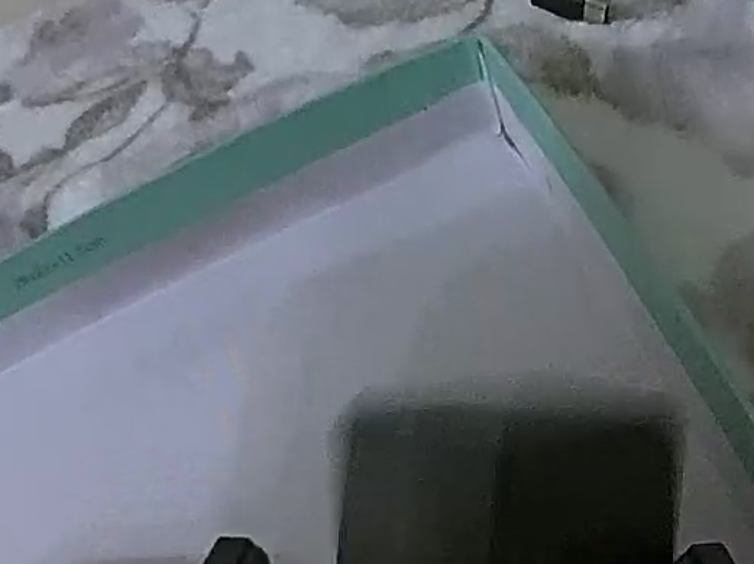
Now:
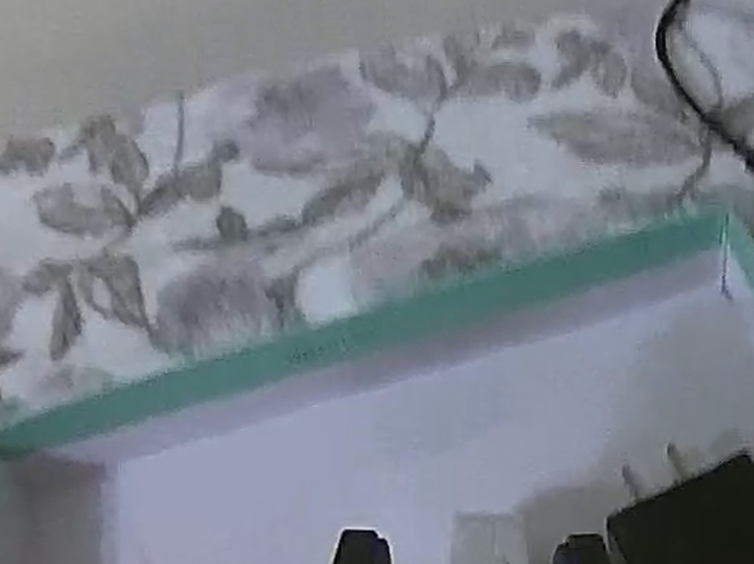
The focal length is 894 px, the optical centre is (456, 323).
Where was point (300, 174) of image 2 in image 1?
[65, 100]
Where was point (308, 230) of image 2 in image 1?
[69, 154]
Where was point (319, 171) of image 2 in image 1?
[83, 94]
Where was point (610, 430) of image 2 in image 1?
[372, 311]
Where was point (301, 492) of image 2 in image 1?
[50, 432]
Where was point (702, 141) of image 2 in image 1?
out of view
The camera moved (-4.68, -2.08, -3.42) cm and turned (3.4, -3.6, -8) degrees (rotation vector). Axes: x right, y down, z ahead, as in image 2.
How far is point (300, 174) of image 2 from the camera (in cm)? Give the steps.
Match in image 1: (65, 100)
Lens distortion: too large to triangulate
Depth: about 32.4 cm
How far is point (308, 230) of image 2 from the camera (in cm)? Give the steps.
Match in image 1: (69, 154)
Lens distortion: too large to triangulate
Depth: about 30.3 cm
